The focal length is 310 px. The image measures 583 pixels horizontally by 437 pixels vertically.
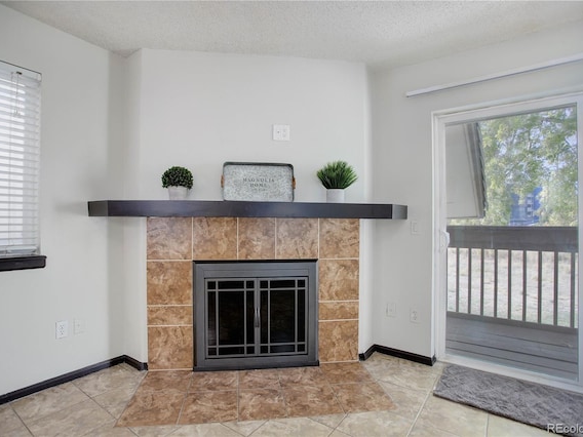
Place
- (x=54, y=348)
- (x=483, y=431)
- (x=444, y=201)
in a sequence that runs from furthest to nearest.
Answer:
(x=444, y=201) > (x=54, y=348) > (x=483, y=431)

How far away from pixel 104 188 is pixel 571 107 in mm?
3105

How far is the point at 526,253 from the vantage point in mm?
2153

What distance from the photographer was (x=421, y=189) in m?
2.36

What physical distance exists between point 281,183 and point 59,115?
1.49 meters

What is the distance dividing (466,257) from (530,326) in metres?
0.58

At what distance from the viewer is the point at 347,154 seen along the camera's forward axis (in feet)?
7.74

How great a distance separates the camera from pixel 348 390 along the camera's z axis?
1.93 meters

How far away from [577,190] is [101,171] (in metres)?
3.11

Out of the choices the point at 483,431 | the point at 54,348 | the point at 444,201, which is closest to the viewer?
the point at 483,431

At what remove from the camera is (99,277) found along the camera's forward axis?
2160 mm

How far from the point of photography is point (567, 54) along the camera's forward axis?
1926 millimetres

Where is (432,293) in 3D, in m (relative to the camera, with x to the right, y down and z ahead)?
(1.04, 0.55, 2.33)

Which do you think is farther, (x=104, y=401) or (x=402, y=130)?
(x=402, y=130)

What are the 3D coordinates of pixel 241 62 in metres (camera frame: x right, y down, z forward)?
(-0.36, -1.13, 2.25)

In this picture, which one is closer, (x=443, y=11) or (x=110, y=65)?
(x=443, y=11)

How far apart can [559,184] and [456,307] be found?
41.9 inches

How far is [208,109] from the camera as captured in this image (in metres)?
2.22

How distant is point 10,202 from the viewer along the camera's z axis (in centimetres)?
180

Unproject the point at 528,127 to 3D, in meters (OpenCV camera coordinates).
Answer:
(1.57, -0.61, 2.12)

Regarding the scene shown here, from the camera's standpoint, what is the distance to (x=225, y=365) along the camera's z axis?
2177 mm

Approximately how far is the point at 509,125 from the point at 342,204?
1273mm
